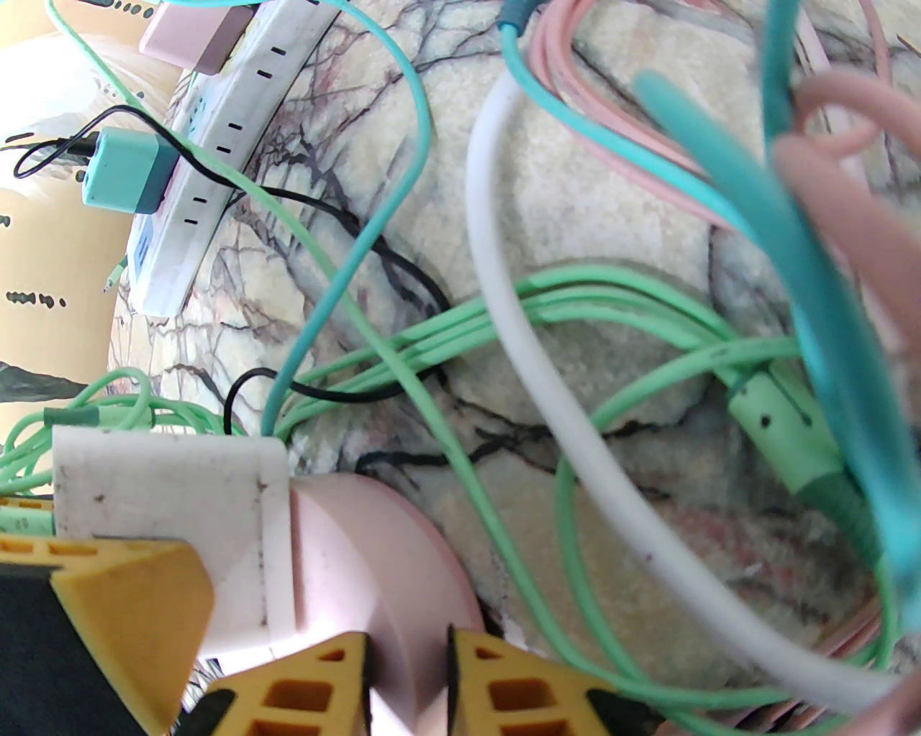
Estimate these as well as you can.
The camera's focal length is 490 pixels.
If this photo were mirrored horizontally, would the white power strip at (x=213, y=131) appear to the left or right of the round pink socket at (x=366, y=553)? Right
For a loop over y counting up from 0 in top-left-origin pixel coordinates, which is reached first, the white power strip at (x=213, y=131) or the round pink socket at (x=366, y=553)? The white power strip
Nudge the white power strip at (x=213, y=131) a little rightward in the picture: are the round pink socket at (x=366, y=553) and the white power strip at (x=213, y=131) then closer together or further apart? Closer together
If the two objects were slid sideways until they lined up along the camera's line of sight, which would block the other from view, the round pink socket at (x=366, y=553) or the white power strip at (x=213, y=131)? The round pink socket
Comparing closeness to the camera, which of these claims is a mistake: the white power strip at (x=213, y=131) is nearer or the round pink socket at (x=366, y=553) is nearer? The white power strip is nearer
